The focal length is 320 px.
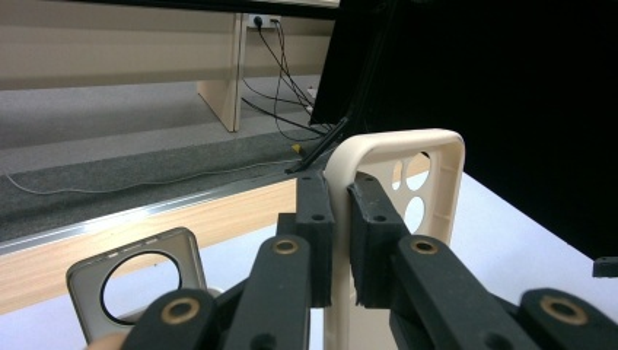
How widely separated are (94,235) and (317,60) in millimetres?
1635

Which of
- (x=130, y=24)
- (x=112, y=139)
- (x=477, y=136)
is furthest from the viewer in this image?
(x=112, y=139)

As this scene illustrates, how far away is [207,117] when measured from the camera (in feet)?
6.506

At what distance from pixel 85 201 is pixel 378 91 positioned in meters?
1.366

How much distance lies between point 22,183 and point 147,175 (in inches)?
18.86

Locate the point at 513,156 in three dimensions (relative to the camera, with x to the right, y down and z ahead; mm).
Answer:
(674, -61, 1034)

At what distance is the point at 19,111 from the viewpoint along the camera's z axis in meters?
1.723

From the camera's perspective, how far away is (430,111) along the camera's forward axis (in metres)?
1.282

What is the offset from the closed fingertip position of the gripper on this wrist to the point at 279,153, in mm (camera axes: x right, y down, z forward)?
(-178, -129, 1686)

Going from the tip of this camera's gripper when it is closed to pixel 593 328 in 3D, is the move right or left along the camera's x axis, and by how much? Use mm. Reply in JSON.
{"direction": "right", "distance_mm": 35}

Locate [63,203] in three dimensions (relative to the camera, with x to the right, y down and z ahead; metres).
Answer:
(-0.995, 0.114, 1.272)

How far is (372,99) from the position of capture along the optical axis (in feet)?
4.989

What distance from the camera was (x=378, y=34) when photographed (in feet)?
4.488

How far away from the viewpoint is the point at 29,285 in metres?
0.346

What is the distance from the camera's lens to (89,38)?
1.265 metres

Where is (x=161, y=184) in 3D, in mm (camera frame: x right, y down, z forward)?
(-678, 42, 1448)

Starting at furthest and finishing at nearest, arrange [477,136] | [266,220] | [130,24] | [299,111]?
[299,111] → [130,24] → [477,136] → [266,220]

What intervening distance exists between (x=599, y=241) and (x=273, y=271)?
1.167 meters

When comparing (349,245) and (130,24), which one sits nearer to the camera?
(349,245)

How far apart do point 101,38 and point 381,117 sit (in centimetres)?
125.8

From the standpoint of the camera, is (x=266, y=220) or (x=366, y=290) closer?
(x=366, y=290)

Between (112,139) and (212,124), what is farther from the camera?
(212,124)

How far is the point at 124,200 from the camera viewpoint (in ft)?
4.393

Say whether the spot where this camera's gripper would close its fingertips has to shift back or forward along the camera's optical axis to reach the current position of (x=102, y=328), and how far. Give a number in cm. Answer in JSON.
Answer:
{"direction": "forward", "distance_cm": 9.5}

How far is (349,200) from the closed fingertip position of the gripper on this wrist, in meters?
0.013

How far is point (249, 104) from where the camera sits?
221.8 cm

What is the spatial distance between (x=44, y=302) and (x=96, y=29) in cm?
131.9
